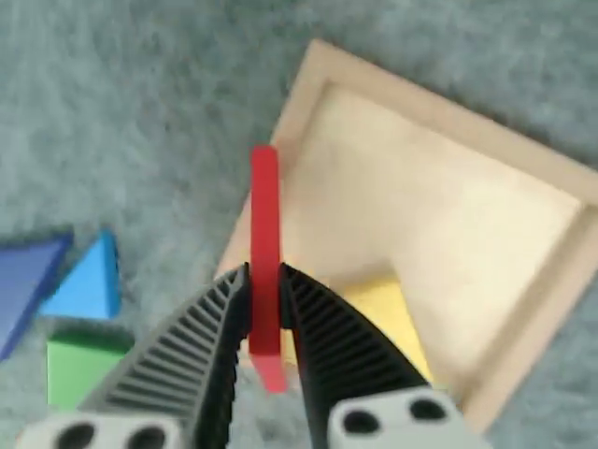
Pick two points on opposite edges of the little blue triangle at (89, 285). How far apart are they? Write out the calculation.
True span ≈ 2.4 cm
Endpoints: (71, 270), (118, 309)
Apparent span = sqrt((118 - 71)^2 + (309 - 270)^2) = 61 px
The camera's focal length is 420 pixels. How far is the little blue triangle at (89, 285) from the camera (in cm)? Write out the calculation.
Depth = focal length * true span / apparent span = 420 * 2.4 / 61 = 16.5 cm
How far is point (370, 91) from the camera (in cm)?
14.2
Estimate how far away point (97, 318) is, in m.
0.183
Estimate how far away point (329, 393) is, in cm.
8.3
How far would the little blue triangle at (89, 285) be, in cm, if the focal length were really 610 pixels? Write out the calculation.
Depth = focal length * true span / apparent span = 610 * 2.4 / 61 = 24.0 cm
